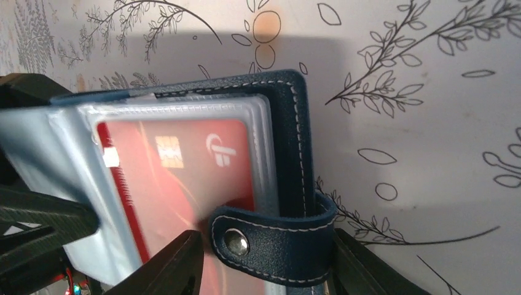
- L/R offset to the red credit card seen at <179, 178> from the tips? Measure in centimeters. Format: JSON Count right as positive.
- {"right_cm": -3.0}
